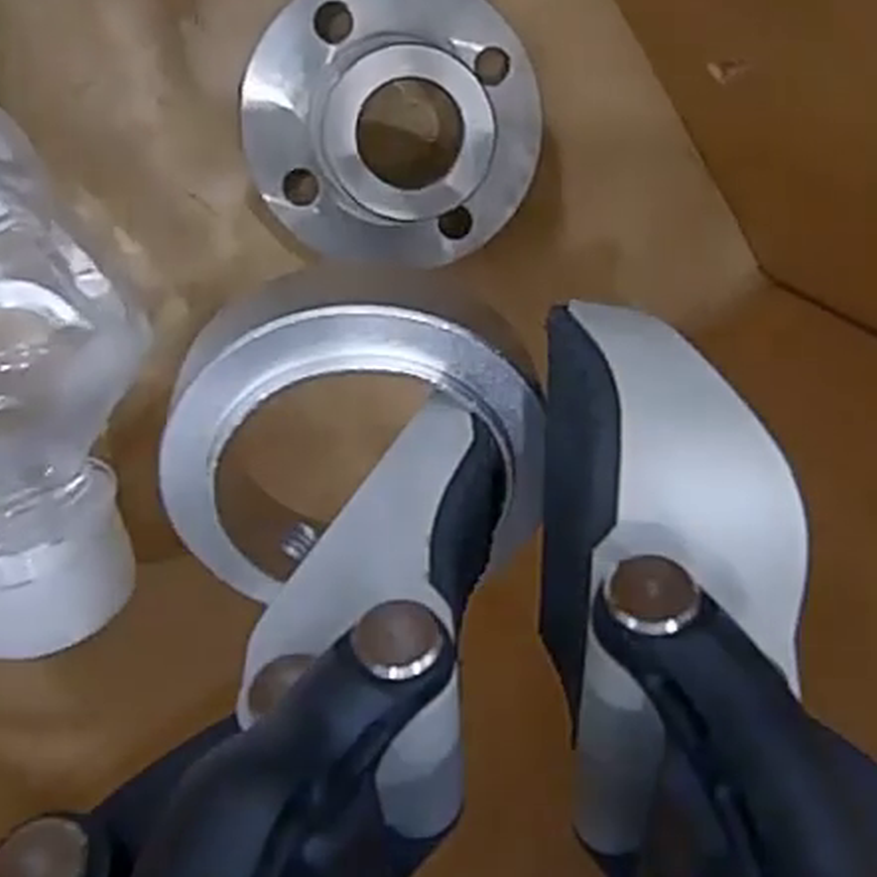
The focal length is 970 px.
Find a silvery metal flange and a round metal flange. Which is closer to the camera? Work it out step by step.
Silvery metal flange: pixel (443, 187), depth ≈ 18.1 cm
Round metal flange: pixel (443, 348), depth ≈ 11.3 cm
Comparison: 11.3 < 18.1
Closer to the camera: round metal flange
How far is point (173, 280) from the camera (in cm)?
18.2
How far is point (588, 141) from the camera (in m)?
0.200
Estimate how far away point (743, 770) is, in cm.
6.9
